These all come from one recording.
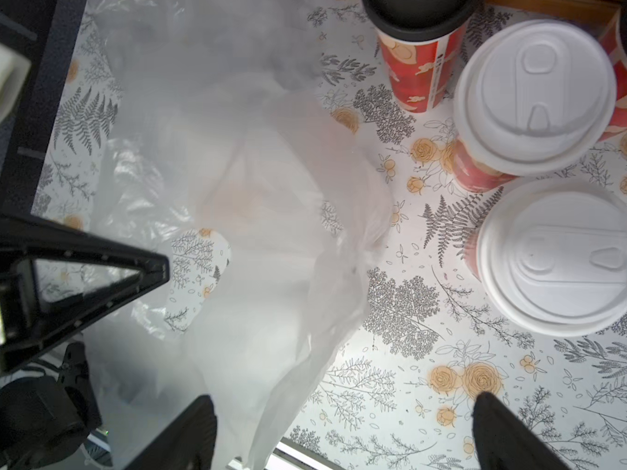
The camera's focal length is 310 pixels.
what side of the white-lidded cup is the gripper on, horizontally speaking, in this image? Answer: left
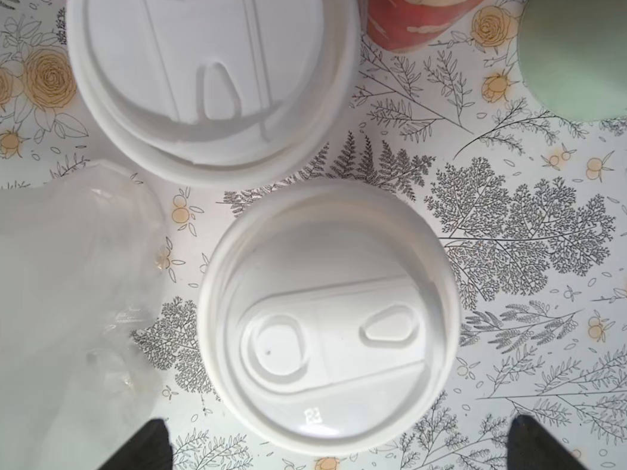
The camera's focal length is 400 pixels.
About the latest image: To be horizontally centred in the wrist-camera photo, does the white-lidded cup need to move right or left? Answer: right
